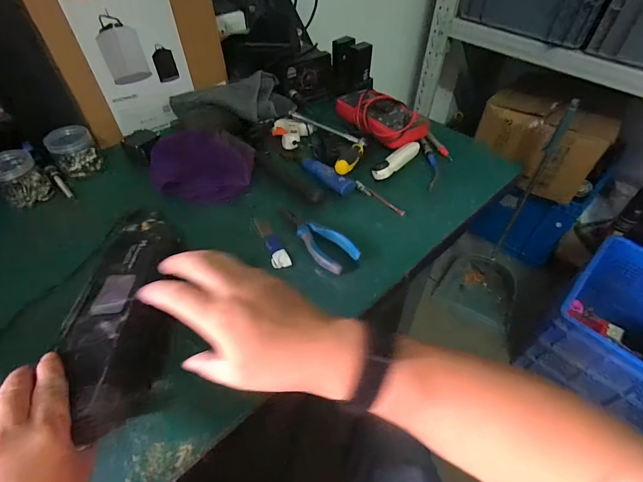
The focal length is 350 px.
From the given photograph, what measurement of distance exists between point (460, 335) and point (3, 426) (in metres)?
1.47

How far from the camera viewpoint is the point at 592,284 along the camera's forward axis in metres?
1.22

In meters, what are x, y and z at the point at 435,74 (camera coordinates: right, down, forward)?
(0.466, -0.680, 1.411)

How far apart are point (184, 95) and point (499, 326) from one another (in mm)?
1346

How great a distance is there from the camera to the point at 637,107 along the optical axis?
3.527 ft

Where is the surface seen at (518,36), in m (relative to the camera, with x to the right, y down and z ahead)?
(0.669, -0.693, 1.175)

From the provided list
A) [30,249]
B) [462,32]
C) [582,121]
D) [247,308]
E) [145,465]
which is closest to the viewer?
[247,308]

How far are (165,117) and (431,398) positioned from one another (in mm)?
657

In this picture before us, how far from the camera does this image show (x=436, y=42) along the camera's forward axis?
4.380 ft

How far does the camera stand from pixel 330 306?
1.374ft

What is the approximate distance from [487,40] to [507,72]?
0.778 feet

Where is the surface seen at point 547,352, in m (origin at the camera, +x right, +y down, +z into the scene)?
(0.695, 0.344, 1.065)

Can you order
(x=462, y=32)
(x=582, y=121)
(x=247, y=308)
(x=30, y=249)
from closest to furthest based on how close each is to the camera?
1. (x=247, y=308)
2. (x=30, y=249)
3. (x=582, y=121)
4. (x=462, y=32)

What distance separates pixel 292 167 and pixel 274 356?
0.38 metres

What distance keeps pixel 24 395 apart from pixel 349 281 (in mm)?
313

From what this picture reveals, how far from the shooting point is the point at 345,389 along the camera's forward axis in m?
0.23

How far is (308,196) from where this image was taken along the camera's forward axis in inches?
20.50

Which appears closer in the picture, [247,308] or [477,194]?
[247,308]

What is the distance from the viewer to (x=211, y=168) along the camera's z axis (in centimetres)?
53.2

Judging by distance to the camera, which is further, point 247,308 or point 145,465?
point 145,465

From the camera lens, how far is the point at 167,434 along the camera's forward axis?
323mm

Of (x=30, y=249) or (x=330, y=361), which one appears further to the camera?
(x=30, y=249)

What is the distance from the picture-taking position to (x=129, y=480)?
298 mm
